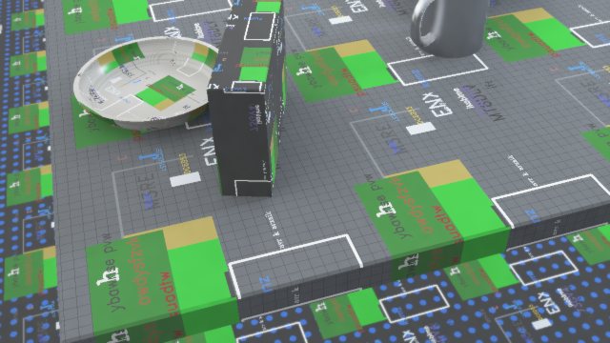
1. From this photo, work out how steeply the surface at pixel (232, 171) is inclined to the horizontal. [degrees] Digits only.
90
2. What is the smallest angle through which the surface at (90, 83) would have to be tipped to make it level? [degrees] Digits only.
53
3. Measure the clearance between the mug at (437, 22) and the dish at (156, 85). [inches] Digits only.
7
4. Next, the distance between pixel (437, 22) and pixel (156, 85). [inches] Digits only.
11
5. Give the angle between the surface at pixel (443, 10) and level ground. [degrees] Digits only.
90
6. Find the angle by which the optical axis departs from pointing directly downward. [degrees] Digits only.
49
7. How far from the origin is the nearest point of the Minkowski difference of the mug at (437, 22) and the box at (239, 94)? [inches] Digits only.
5
